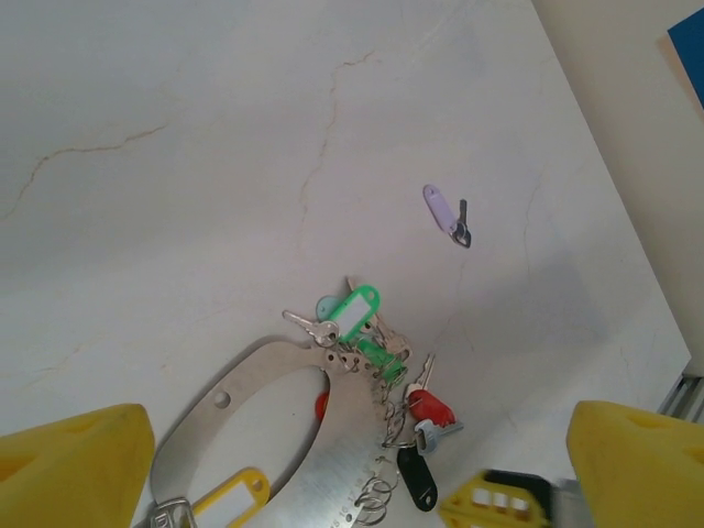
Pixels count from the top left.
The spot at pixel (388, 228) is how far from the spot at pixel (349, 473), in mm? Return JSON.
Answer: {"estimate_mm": 186}
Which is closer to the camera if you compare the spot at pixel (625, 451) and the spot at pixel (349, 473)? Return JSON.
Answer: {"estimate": "spot at pixel (625, 451)"}
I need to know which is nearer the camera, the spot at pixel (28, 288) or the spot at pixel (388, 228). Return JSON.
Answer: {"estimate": "spot at pixel (28, 288)"}
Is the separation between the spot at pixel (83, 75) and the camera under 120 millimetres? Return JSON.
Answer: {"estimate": false}
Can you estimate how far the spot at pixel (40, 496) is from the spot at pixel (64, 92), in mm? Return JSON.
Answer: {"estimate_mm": 253}
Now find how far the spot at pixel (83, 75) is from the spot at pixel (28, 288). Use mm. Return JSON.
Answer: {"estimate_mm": 131}
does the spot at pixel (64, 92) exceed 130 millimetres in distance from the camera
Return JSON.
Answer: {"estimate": true}
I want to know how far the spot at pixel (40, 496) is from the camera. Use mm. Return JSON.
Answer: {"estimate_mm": 64}
